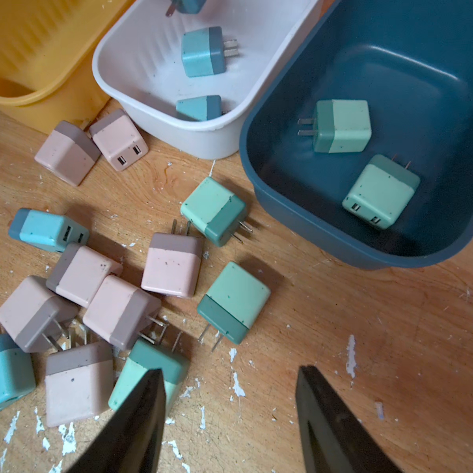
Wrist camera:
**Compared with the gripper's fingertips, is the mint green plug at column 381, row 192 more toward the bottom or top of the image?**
top

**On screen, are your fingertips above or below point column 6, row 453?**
above

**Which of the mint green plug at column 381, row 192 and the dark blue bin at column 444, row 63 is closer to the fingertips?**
the mint green plug

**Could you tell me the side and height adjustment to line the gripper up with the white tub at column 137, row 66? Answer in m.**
left by 0.105 meters, then up by 0.108 meters

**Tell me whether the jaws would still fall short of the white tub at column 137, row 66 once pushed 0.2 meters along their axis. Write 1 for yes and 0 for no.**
1

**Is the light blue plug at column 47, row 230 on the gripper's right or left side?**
left

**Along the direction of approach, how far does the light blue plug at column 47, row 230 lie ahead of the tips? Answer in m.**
0.132 meters

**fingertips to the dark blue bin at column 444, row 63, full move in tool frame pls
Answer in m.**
right by 0.215 meters, then up by 0.109 meters, then forward by 0.249 meters

